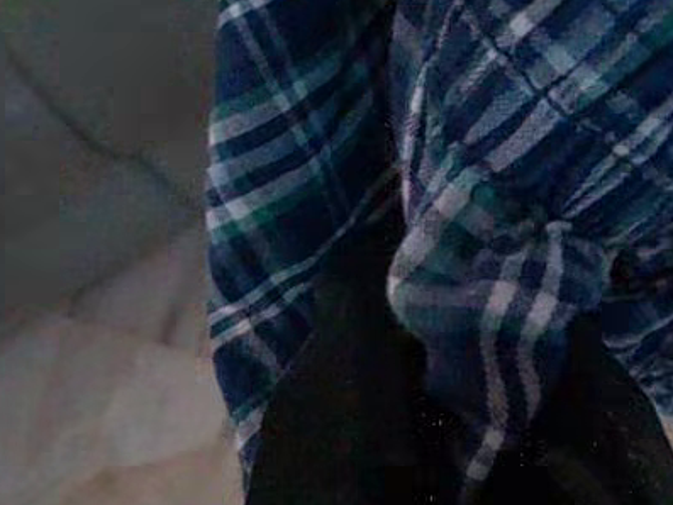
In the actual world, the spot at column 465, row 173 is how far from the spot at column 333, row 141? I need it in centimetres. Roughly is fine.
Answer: About 4 centimeters.
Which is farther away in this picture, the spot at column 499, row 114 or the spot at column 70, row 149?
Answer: The spot at column 70, row 149 is the more distant one.
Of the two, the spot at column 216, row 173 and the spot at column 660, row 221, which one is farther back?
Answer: The spot at column 216, row 173 sits farther back.
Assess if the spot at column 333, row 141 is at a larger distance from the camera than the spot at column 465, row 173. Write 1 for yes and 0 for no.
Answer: 1
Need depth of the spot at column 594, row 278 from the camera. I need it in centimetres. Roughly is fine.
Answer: 6 centimeters, roughly.
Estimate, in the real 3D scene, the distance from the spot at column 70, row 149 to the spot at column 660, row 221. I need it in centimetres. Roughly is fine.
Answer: Close to 59 centimeters.
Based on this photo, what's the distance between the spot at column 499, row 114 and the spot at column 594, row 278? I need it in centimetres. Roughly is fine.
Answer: It comes to 2 centimeters.
